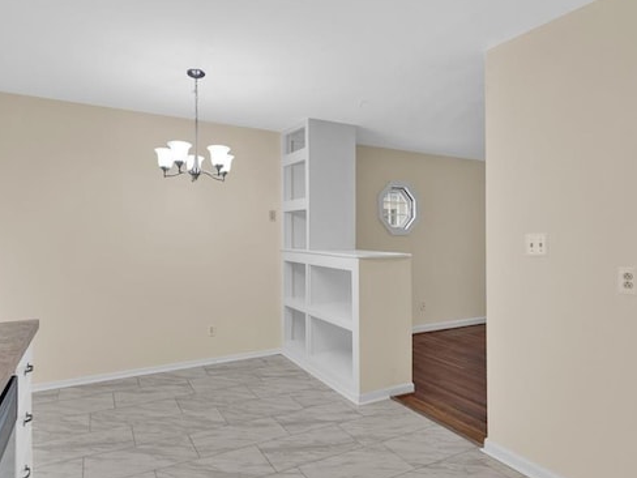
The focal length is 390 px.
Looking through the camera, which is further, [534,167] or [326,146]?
[326,146]

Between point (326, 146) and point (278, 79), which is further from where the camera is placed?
point (326, 146)

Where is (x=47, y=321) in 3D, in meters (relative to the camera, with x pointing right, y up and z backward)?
(-2.43, -0.74, -3.29)

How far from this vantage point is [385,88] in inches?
130

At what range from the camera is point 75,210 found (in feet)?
11.2

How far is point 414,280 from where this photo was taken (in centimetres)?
576

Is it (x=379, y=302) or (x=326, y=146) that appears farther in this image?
(x=326, y=146)

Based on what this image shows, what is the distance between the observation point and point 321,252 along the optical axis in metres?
3.84

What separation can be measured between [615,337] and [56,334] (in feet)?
13.2

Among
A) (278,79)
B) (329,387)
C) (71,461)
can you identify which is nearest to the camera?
(71,461)

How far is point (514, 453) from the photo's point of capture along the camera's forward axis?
8.11 feet

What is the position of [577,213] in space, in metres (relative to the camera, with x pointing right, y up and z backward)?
(1.35, 0.13, -2.21)

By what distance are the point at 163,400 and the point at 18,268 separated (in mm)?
1706

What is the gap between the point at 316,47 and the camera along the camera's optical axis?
8.35ft

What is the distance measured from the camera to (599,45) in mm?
2130

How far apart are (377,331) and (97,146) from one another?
121 inches

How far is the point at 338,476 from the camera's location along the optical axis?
2.28m

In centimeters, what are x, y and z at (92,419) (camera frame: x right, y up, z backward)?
(-169, -135, -278)

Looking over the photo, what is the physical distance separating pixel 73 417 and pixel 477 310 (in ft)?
18.1

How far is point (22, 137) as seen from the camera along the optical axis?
3.19 m

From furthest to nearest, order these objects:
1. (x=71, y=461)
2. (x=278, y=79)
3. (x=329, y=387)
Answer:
(x=329, y=387), (x=278, y=79), (x=71, y=461)

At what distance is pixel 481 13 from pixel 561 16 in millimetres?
435

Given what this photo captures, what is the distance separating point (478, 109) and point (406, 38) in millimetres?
1760
